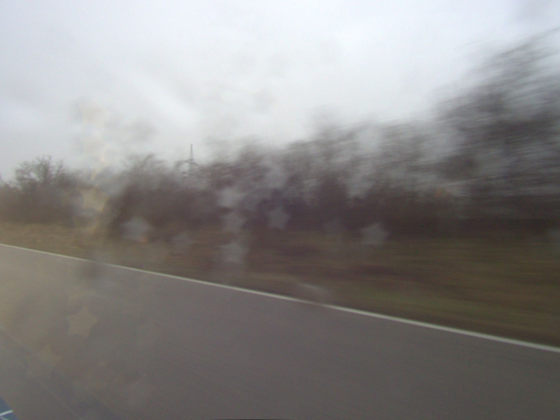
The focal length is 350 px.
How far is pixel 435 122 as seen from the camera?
9.29m

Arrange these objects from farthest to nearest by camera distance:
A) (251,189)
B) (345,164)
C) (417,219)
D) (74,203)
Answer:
1. (74,203)
2. (251,189)
3. (345,164)
4. (417,219)

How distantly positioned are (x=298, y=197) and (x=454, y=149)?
15.1ft

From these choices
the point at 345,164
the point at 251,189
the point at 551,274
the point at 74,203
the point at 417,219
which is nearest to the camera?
the point at 551,274

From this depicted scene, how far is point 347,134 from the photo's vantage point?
10.8 m

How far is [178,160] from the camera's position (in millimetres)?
19959

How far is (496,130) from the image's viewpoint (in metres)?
8.62

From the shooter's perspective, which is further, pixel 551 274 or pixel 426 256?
pixel 426 256

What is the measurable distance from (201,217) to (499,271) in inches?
424

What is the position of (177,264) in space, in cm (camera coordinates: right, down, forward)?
(-333, 173, 1118)

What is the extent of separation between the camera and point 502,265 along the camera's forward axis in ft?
24.2

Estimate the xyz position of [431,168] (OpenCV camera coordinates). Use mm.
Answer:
(3902, -1033, 9368)

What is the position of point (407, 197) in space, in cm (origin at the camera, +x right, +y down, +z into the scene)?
(343, -33, 969)

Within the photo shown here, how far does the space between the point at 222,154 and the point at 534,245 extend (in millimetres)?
12679

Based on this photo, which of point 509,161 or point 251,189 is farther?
point 251,189

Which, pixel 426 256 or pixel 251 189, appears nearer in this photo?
pixel 426 256

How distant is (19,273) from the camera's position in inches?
343

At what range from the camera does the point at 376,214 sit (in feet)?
33.1

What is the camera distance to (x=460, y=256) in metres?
8.01

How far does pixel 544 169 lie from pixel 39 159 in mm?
42875

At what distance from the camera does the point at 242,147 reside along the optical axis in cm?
1458

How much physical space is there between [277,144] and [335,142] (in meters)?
2.03

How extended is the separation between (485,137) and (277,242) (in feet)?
20.2
